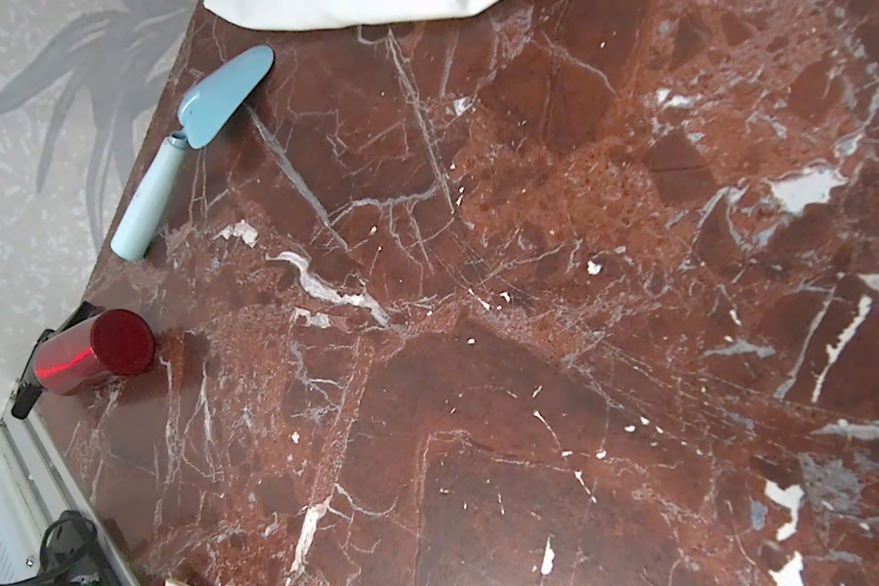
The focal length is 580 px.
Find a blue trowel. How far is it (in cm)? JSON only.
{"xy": [208, 125], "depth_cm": 42.8}
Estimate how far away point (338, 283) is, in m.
0.340
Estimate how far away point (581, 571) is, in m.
0.222
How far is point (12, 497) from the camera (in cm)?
54.4
